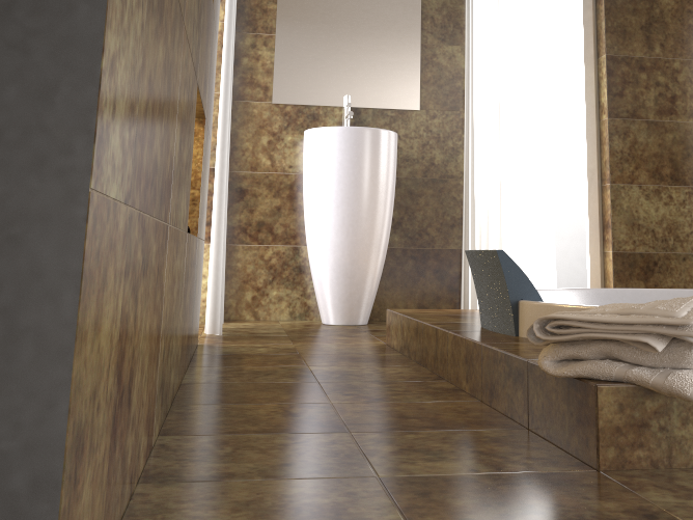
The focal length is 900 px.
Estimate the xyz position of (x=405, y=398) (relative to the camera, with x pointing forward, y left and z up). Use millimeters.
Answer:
(2131, -135, -300)

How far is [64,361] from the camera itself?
0.74m

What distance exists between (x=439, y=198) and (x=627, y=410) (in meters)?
3.27

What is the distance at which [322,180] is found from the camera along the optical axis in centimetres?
421

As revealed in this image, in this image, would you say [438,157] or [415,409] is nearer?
[415,409]

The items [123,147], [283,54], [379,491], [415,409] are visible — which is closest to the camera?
[123,147]

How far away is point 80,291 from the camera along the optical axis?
0.74m

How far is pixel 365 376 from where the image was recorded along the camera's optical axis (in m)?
2.50

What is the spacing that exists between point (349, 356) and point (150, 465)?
155 cm

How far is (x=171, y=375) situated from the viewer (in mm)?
1958

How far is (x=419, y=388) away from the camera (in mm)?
2280

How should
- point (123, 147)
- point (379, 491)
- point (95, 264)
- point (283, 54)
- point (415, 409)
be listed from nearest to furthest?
point (95, 264) < point (123, 147) < point (379, 491) < point (415, 409) < point (283, 54)

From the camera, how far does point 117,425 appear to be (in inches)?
41.7

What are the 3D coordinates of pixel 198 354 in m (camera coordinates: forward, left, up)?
(3.00, 0.46, -0.28)

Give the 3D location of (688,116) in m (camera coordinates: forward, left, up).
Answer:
(4.83, -1.90, 0.77)

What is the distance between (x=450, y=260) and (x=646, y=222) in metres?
1.10

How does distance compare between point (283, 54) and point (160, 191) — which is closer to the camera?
point (160, 191)

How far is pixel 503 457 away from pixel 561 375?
0.16 metres

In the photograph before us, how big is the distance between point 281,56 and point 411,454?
10.9 feet

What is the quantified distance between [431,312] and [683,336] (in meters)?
1.82

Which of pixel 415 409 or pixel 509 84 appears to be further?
pixel 509 84

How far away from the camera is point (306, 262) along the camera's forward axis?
181 inches

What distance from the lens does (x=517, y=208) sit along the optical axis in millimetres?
4668
